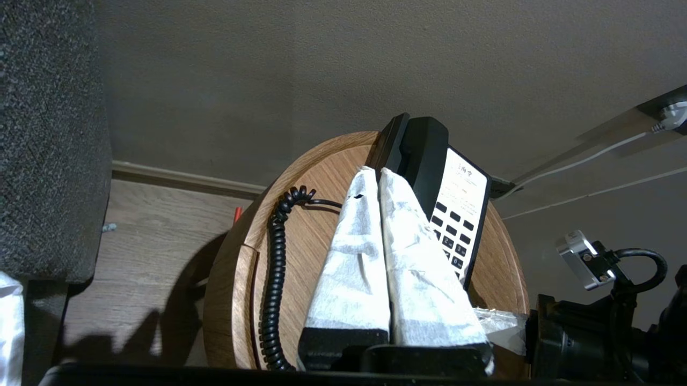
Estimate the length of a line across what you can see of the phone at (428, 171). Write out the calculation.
Actual size ≈ 17.0 cm
Edge pixels: (389, 121), (480, 237)
Size in pixels = √((480 - 389)² + (237 - 121)²) = 147 px
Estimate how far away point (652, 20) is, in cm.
39.8
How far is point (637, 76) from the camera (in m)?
0.488
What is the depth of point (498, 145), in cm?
68.1
